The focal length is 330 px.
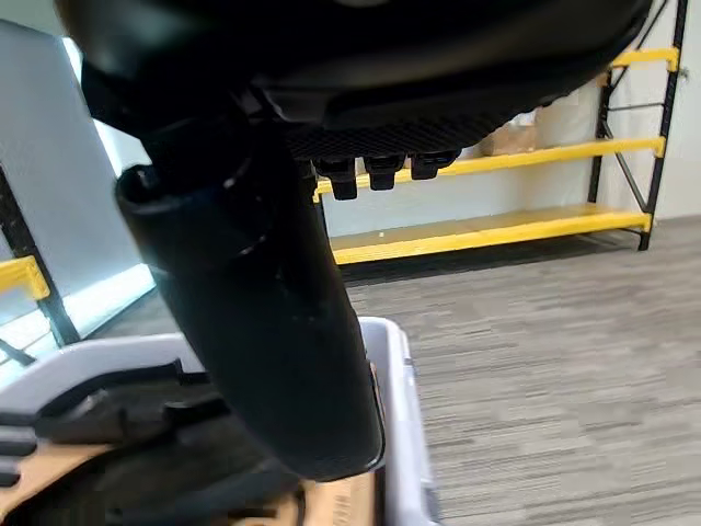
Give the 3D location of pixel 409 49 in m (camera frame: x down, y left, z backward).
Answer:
(-0.030, -0.008, -0.044)

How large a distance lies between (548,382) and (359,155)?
3.442 feet

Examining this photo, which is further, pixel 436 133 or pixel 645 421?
pixel 645 421

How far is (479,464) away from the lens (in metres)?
0.737

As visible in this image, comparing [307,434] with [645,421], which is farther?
[645,421]

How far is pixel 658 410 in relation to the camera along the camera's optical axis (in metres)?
0.798

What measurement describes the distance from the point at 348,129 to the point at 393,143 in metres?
0.012

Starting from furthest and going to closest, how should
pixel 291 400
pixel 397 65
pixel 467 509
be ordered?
pixel 467 509, pixel 291 400, pixel 397 65

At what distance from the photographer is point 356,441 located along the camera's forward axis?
78 mm

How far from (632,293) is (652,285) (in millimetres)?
105

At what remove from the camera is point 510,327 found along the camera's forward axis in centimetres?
113.0

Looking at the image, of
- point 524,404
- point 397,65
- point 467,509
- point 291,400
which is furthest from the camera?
point 524,404

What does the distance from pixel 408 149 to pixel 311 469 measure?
78 millimetres

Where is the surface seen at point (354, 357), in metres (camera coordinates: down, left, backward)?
(0.018, -0.001, -0.071)

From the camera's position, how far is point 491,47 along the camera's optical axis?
45 mm

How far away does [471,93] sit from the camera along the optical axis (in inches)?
1.99

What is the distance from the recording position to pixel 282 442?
0.075m

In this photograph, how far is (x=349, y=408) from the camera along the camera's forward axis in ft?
0.240

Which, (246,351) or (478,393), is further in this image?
(478,393)

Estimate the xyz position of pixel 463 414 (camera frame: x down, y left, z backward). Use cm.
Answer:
(36.5, -29.6, -85.2)

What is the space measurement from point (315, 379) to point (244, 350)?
15 millimetres

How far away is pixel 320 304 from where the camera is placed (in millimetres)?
62

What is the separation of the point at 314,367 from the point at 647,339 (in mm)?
1324
